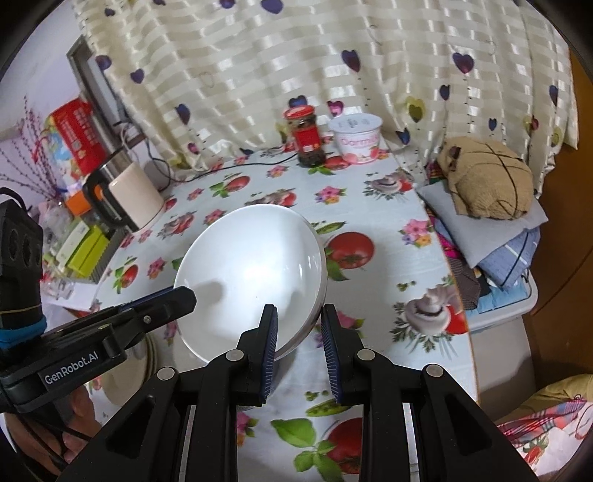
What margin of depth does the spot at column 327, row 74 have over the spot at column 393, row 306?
0.179 metres

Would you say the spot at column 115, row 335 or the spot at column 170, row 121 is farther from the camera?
the spot at column 170, row 121

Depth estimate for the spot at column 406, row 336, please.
0.222 metres

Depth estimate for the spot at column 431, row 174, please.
0.593 metres

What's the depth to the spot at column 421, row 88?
0.394 metres

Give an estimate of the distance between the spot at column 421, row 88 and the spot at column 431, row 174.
0.282 metres

